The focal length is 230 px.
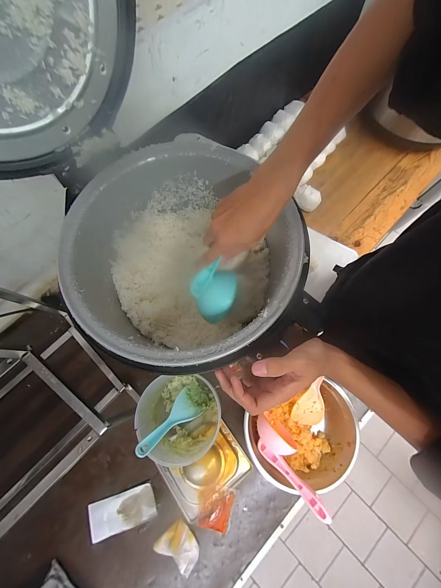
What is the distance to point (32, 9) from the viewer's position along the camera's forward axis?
25.1cm

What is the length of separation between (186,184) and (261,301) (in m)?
0.280

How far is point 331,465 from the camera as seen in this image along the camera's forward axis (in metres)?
0.486

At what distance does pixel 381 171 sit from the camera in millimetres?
813

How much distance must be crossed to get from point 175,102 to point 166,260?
0.402 metres

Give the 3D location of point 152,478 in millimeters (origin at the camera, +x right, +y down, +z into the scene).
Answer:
(-156, 421, 527)

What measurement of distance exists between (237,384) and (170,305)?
27.8 centimetres

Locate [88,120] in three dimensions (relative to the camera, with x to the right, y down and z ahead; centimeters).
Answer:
(-19.6, -25.8, 34.5)

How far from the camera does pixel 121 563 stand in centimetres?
47.8

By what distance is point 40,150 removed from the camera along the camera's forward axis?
1.068 feet

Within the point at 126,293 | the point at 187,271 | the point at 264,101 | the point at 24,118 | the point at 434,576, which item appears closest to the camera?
the point at 24,118

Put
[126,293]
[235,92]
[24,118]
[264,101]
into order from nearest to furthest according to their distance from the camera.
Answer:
[24,118] → [126,293] → [235,92] → [264,101]

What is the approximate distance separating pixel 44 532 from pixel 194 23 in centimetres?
109.5

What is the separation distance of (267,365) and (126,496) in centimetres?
51.3

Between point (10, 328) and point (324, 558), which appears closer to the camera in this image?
point (10, 328)

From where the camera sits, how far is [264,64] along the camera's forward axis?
0.614 metres

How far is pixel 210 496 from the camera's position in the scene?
514 millimetres

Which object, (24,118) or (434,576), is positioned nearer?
(24,118)

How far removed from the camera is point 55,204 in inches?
19.47

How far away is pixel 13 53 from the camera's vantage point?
259 millimetres

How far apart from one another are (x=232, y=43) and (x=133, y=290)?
648 millimetres

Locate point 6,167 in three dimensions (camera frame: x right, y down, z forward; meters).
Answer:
(-0.282, -0.166, 0.304)

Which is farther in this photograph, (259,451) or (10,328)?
(10,328)
